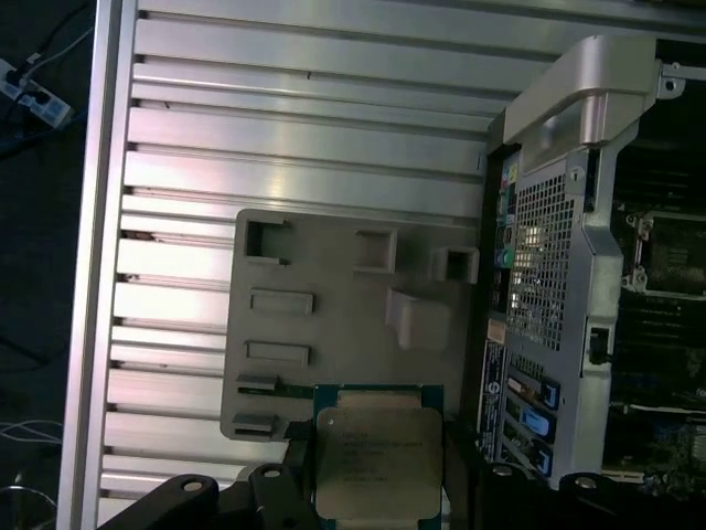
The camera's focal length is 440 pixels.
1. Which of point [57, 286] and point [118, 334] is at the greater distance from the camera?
It's point [57, 286].
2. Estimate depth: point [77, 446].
0.393 m or so.
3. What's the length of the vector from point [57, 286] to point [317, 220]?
1.119 m
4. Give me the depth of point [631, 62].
0.231 m.
